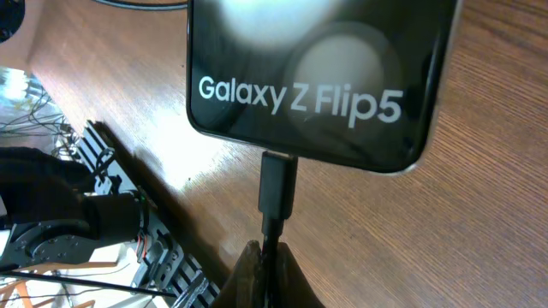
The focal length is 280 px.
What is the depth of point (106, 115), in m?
0.464
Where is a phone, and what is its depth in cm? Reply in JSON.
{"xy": [314, 73], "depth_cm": 6.4}
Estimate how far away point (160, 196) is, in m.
0.383
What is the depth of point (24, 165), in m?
0.263
